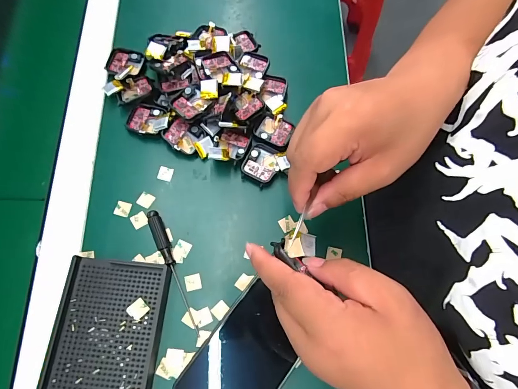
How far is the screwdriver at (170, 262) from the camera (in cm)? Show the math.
Edge pixels: (151, 210), (197, 337)
Actual size parallel to the image plane: about 13.5 cm
Size in the image = sqrt((197 - 151)^2 + (337 - 210)^2) = 135 px
Focal length: about 320 px
Depth = focal length * actual size / size in the image = 320 * 13.5 / 135 = 32.0 cm
